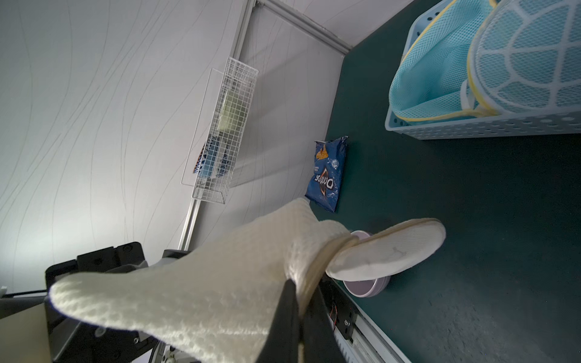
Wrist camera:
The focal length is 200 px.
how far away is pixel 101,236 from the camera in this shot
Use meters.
0.61m
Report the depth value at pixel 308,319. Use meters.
0.07m
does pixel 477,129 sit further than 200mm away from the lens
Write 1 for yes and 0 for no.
1
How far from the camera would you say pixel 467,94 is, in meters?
0.29m
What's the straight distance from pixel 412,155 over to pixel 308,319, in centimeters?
43cm
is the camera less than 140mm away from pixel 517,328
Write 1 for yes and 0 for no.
0
